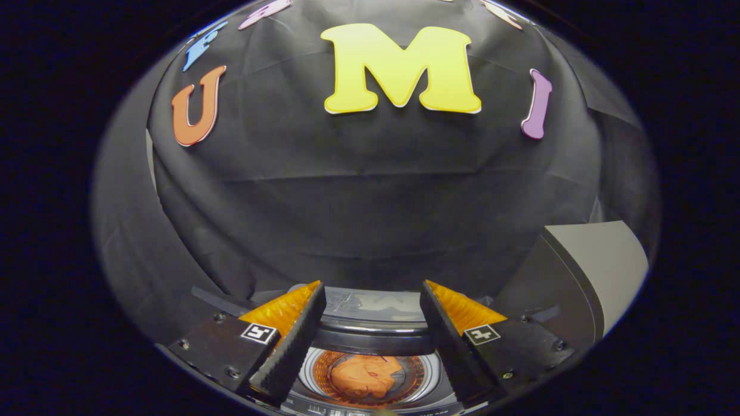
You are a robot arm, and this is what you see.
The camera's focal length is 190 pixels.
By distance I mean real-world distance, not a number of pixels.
The spot at <467, 240> and the spot at <378, 157> are three hundred fifteen millimetres apart.
The spot at <342, 187> and the spot at <380, 272> are two hundred seventy-four millimetres apart.
The spot at <249, 165> and the spot at <227, 169> are seventy-eight millimetres apart.
Between the spot at <307, 262> and the spot at <227, 169>, the one lying at greater depth is the spot at <307, 262>.
The estimated depth of the spot at <380, 272> from the camera is four hundred eighty-two millimetres.
